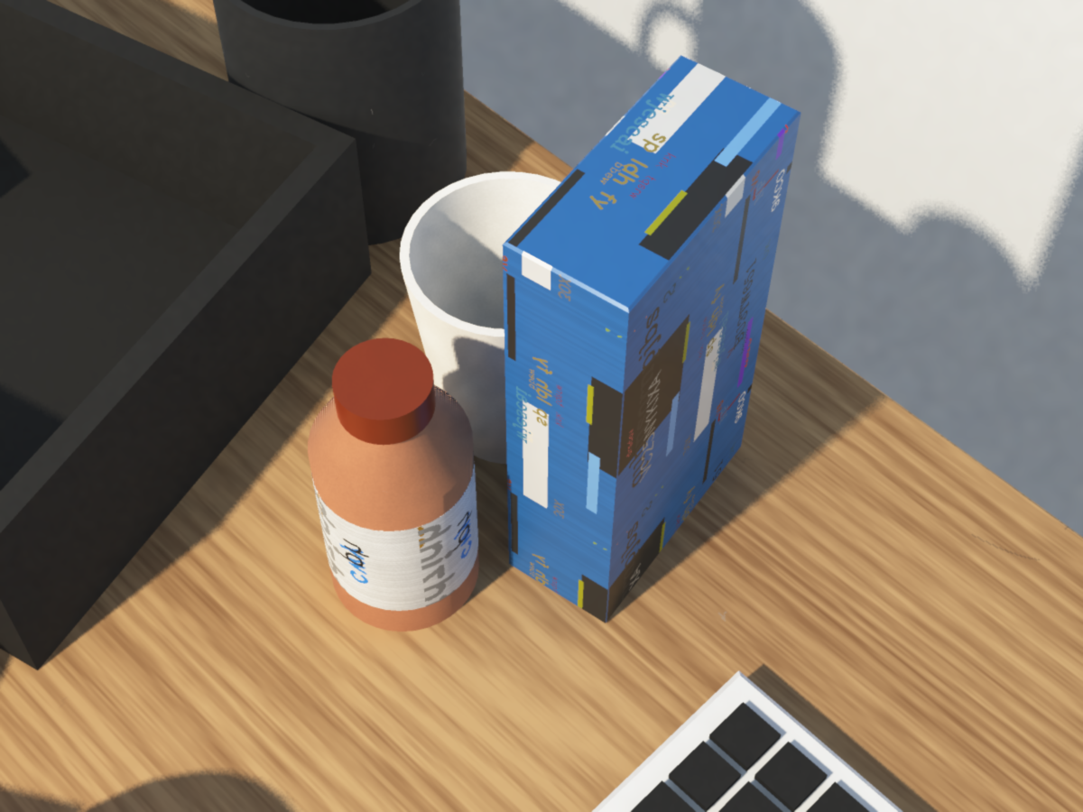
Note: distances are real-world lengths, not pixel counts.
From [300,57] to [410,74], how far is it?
1.64 inches

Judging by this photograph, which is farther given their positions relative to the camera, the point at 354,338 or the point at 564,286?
the point at 354,338

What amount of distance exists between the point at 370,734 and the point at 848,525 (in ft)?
0.601

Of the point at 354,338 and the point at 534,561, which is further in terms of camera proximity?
the point at 354,338

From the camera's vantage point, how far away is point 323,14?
0.690 metres

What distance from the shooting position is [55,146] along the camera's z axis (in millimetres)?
704

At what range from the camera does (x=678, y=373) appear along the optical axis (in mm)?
507

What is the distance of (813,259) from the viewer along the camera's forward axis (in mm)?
1043

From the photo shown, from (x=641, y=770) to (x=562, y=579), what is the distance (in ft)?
0.241

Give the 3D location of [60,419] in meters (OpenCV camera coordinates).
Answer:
(-0.176, 0.005, 0.624)

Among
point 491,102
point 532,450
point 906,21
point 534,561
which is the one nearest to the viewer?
point 532,450

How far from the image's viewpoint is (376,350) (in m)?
0.509

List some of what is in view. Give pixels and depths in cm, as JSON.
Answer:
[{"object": "box", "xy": [639, 329], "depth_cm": 45.5}]

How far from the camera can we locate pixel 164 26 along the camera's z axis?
0.750 m

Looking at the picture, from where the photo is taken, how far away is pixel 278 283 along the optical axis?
1.979ft

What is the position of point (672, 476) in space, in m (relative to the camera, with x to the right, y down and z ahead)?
(0.043, 0.023, 0.560)

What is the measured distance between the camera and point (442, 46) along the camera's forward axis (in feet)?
2.039

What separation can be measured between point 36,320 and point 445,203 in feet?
0.593
